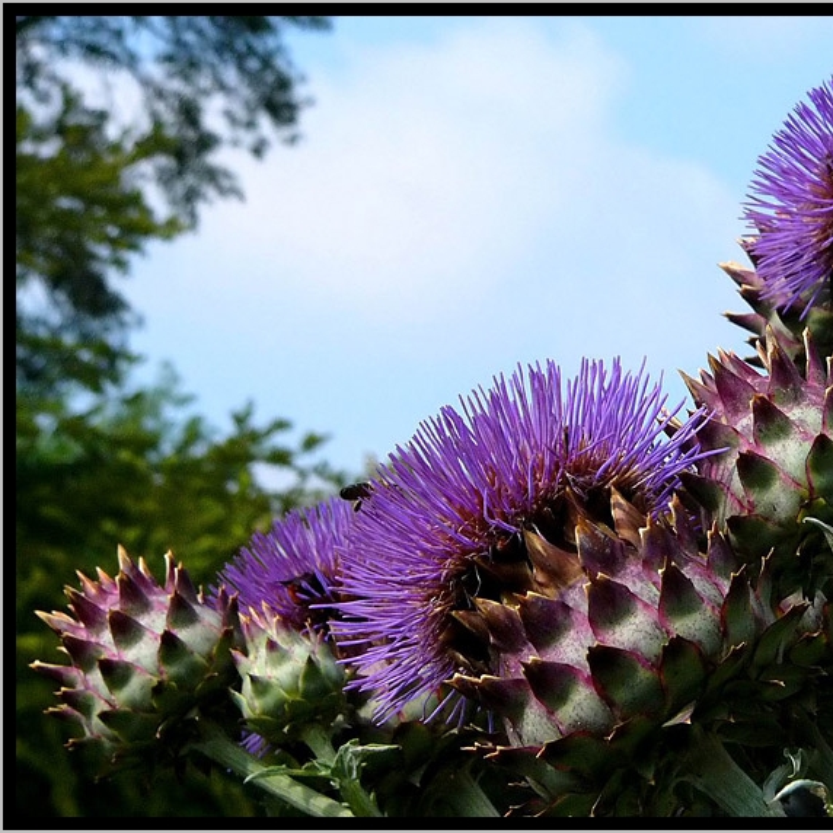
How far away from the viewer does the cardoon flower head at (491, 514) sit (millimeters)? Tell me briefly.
Around 396 millimeters.
